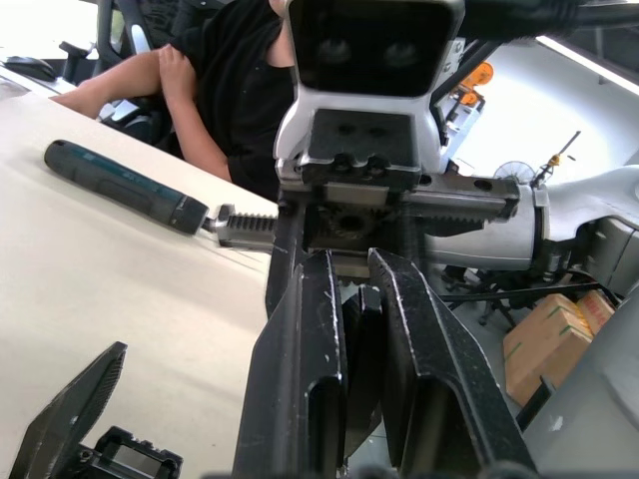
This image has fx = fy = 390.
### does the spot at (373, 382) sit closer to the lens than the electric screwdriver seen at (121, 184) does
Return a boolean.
True

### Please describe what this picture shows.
The picture shows a close view of a black robotic gripper beside a pale table with a dark handheld tool on it, while a person in a black top sits behind the table.

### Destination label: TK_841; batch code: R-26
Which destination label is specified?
TK_841

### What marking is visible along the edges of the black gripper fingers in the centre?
Light scuffs and scratches

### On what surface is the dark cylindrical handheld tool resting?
It is resting on the pale table.

